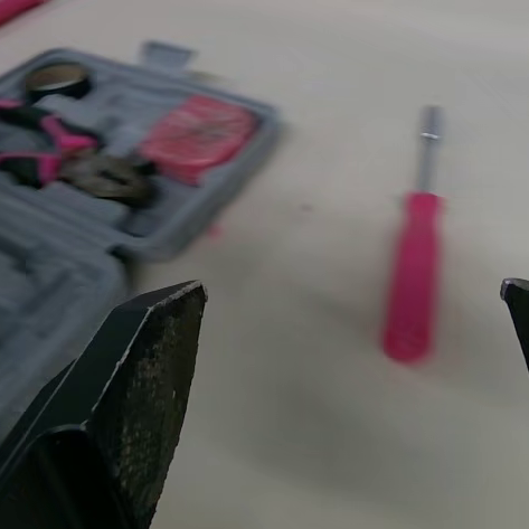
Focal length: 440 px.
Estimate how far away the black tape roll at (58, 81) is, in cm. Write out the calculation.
Actual size ~ 4.3 cm
Opposite edges: (24, 84), (91, 79)
Apparent size = sqrt((91 - 24)**2 + (84 - 79)**2) = 67 px
Distance = focal length * actual size / apparent size = 440 * 4.3 / 67 = 28.2 cm
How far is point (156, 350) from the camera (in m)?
0.072
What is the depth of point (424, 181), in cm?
23.3
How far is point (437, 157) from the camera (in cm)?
24.5
